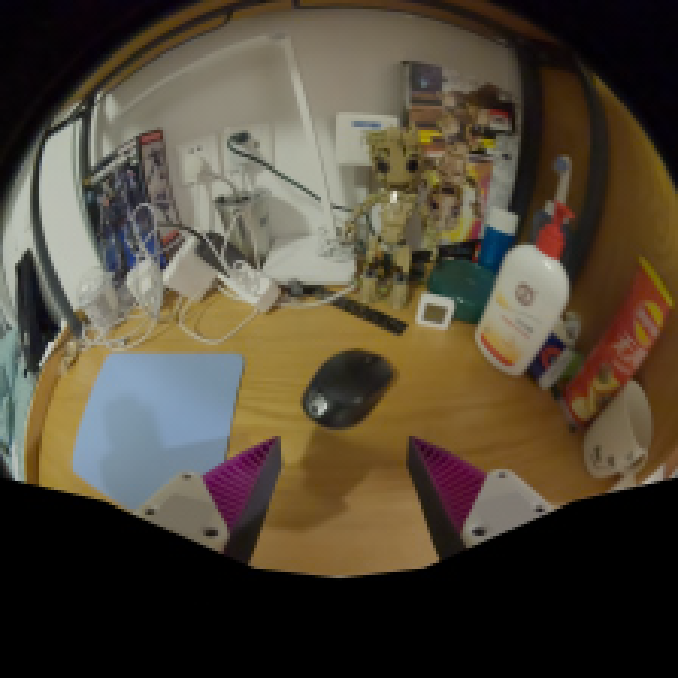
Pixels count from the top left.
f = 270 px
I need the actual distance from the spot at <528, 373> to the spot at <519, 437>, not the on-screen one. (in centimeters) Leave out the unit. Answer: 9.1
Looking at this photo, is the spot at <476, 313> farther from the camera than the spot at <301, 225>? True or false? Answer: False
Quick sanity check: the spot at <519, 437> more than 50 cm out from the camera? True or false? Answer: False
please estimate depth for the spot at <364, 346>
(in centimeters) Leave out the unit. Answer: 31.1
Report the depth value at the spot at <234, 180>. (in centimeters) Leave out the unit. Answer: 37.7
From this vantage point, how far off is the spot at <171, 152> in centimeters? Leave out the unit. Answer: 31.0
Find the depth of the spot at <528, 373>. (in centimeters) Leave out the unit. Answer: 26.6
